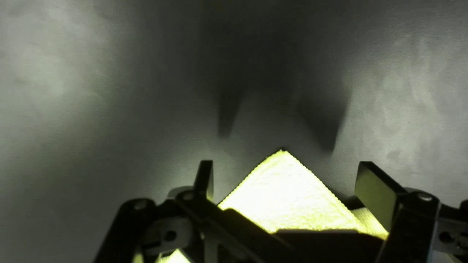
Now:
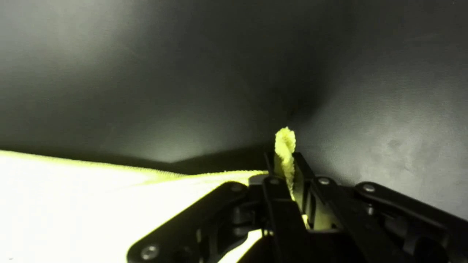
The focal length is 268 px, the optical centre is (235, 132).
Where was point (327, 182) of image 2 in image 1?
on the gripper
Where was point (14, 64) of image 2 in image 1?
[17, 199]
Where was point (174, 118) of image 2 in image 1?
hidden
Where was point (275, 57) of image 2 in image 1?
[248, 117]
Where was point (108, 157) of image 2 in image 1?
hidden
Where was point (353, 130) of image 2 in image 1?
[348, 156]
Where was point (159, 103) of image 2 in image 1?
[159, 190]
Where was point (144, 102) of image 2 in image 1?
[145, 194]
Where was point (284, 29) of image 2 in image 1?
[246, 91]
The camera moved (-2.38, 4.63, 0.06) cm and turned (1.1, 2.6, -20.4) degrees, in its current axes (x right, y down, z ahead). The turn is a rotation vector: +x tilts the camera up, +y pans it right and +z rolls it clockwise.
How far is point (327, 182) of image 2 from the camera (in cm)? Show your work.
In image 1: it moves with the camera, so can't triangulate
Estimated depth ≈ 12.8 cm
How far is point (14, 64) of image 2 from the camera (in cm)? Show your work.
In image 1: (17, 199)
Lens distortion: small
Without the rotation = (17, 199) rotated by (-1.1, -2.6, 20.4) degrees = (-16, 121)
Shift in y = 121 - 64 = 57 px
Pixels from centre = 121 - 132 = -11 px
Depth = (focal length · move down - pixels from centre · move ahead) / shift = (268 · 4.63 - (-11) · 0.06) / 57 = (1240.84 - (-0.66)) / 57 = 1241.5 / 57 = 21.8 cm
